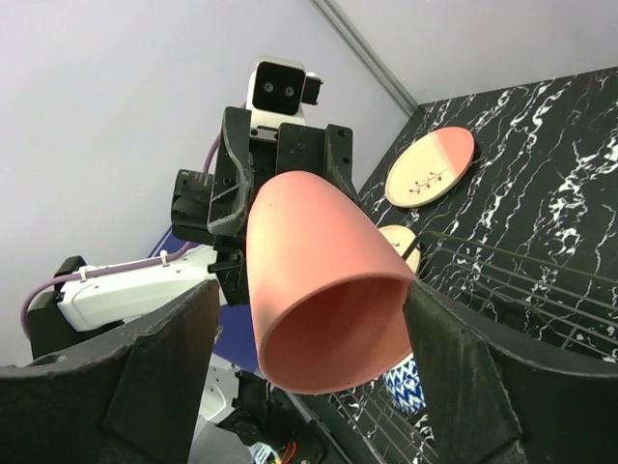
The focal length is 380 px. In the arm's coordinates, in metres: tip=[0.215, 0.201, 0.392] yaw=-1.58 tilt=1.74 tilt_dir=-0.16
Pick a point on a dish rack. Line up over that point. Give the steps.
Dish rack: pixel (561, 304)
Spot straight below the gripper: (389, 346)
Error right in the picture ≈ 0.056 m
Error up in the picture ≈ 0.202 m
Picture right, in the arm's axes = (cos(yaw), sin(yaw)) = (cos(-1.58), sin(-1.58)) = (-0.009, -1.000)
Picture up, in the arm's axes = (-sin(yaw), cos(yaw)) = (1.000, -0.009)
Move = error right * picture right + error up * picture up = 0.056 * (-0.009, -1.000) + 0.202 * (1.000, -0.009) = (0.201, -0.058) m
Target = tip + move = (0.215, 0.201) + (0.201, -0.058) = (0.416, 0.143) m
Distance to move = sqrt(0.201^2 + (-0.058)^2) = 0.209 m
Lined up already (within 0.02 m)? 0.209 >= 0.02, so no
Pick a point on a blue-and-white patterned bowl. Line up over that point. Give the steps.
Blue-and-white patterned bowl: pixel (402, 381)
Spot straight below the gripper: (389, 346)
Error right in the picture ≈ -0.123 m, ignoring height (the point only appears right of the landing spot because of the viewpoint)
Error up in the picture ≈ 0.137 m, ignoring height (the point only appears below the landing spot because of the viewpoint)
Picture right, in the arm's axes = (cos(yaw), sin(yaw)) = (cos(-1.58), sin(-1.58)) = (-0.009, -1.000)
Picture up, in the arm's axes = (-sin(yaw), cos(yaw)) = (1.000, -0.009)
Move = error right * picture right + error up * picture up = -0.123 * (-0.009, -1.000) + 0.137 * (1.000, -0.009) = (0.138, 0.122) m
Target = tip + move = (0.215, 0.201) + (0.138, 0.122) = (0.353, 0.323) m
Distance to move = sqrt(0.138^2 + 0.122^2) = 0.184 m
Lined up already (within 0.02 m)? 0.184 >= 0.02, so no
